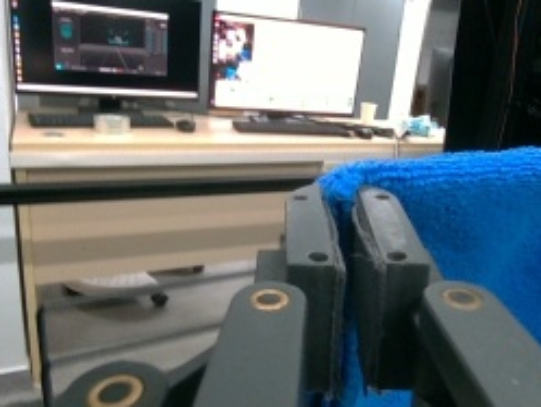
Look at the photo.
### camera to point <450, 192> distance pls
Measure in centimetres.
13

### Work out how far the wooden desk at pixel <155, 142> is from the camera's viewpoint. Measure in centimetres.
138

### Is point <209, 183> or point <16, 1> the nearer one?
point <209, 183>

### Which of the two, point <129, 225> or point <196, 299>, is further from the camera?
point <196, 299>

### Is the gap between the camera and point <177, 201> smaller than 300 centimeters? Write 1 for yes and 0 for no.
1

